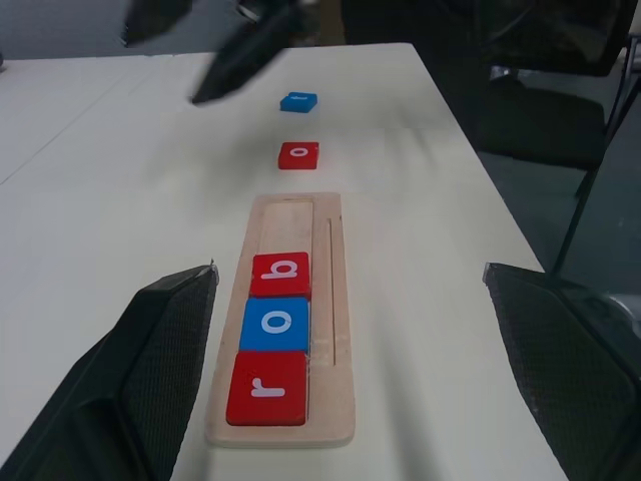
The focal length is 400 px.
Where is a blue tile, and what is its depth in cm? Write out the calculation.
Pixel: (276, 321)
Edge pixels: (243, 323), (308, 325)
Size in the image = sqrt((308 - 243)**2 + (325 - 323)**2) = 65 px
Actual size ~ 3.1 cm
Distance = focal length * actual size / size in the image = 400 * 3.1 / 65 = 19.1 cm
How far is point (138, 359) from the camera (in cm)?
6.3
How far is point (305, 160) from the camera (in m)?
0.317
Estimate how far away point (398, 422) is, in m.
0.158
